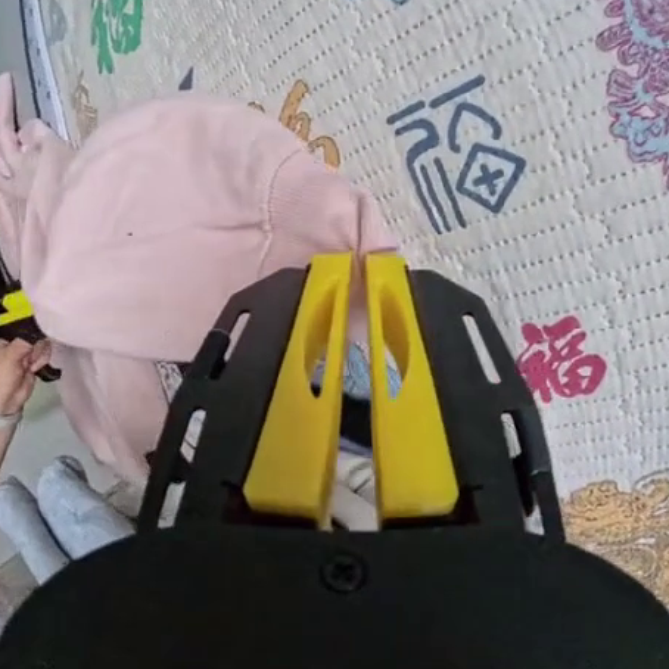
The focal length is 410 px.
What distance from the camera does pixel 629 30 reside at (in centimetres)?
13.3

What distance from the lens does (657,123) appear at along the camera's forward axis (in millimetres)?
150

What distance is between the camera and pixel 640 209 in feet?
0.58

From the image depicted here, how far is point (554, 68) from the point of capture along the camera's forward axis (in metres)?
0.17

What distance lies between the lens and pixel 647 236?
0.598 ft

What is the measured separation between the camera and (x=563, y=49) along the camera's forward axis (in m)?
0.16

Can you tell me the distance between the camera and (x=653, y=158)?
6.33 inches

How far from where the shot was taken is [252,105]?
28.7cm

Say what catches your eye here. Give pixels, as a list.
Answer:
- pink long sleeve [158,235]
